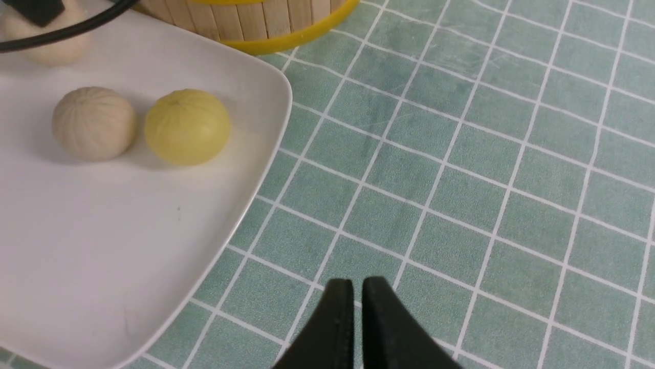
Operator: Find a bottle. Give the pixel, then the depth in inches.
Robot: No bottle in view, so I can't say.
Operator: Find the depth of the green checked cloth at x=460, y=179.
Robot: 13.1 inches
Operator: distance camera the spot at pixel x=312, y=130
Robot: 13.7 inches
